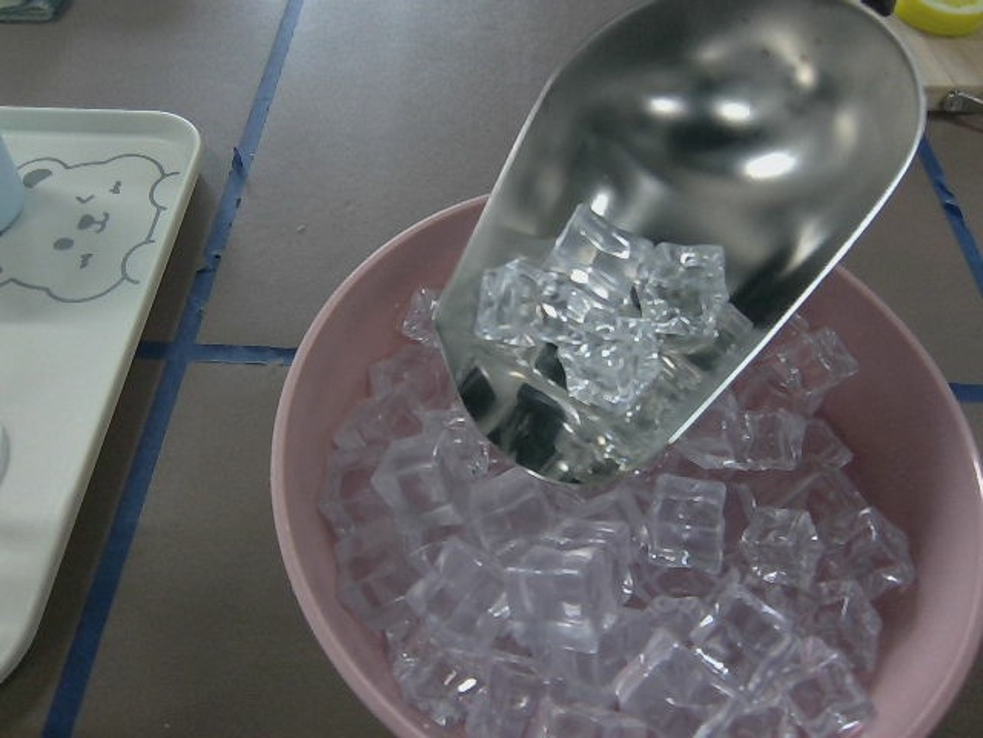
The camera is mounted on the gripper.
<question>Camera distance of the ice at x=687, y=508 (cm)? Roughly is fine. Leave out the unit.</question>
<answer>23</answer>
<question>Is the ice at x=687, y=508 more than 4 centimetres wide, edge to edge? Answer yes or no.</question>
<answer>No.</answer>
